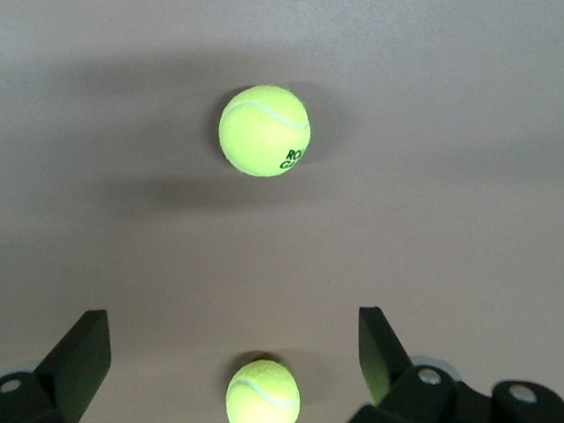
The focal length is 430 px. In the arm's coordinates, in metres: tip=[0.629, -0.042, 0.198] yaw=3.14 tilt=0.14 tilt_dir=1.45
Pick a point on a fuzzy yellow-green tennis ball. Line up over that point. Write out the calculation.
Fuzzy yellow-green tennis ball: at (263, 127)
Where the gripper would land: (250, 170)
Gap right in the image ~ 0.011 m
Gap up in the image ~ 0.046 m
Image right, in the arm's axes = (cos(yaw), sin(yaw)) = (cos(3.14), sin(3.14)) = (-1.000, 0.002)
Image up, in the arm's axes = (-sin(yaw), cos(yaw)) = (-0.002, -1.000)
Move = gap right * image right + gap up * image up = 0.011 * (-1.000, 0.002) + 0.046 * (-0.002, -1.000) = (-0.011, -0.046) m
Target = tip + move = (0.629, -0.042) + (-0.011, -0.046) = (0.618, -0.088) m
Length of the move = sqrt((-0.011)**2 + (-0.046)**2) = 0.047 m
Lined up before moving (within 0.02 m)? 0.047 >= 0.02, so no
